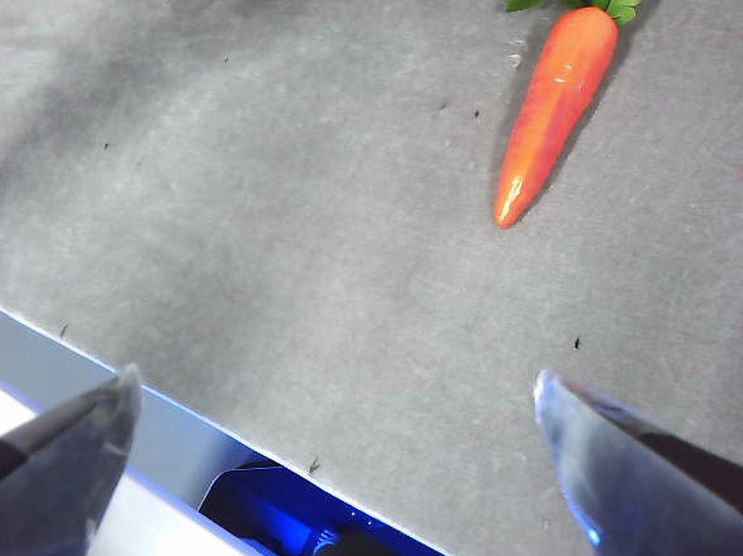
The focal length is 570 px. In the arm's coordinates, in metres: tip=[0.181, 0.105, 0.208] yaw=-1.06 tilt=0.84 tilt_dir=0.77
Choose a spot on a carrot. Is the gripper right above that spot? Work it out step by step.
Carrot: pixel (577, 54)
Spot straight below the gripper: (440, 478)
Gap right in the picture ~ 0.098 m
Gap up in the picture ~ 0.227 m
Picture right, in the arm's axes = (cos(yaw), sin(yaw)) = (cos(-1.06), sin(-1.06)) = (0.489, -0.872)
Picture up, in the arm's axes = (-sin(yaw), cos(yaw)) = (0.872, 0.489)
Move = gap right * picture right + gap up * picture up = 0.098 * (0.489, -0.872) + 0.227 * (0.872, 0.489) = (0.246, 0.026) m
Target = tip + move = (0.181, 0.105) + (0.246, 0.026) = (0.427, 0.131) m
Distance to move = sqrt(0.246**2 + 0.026**2) = 0.247 m
Lined up (within 0.02 m)? 0.247 >= 0.02, so no
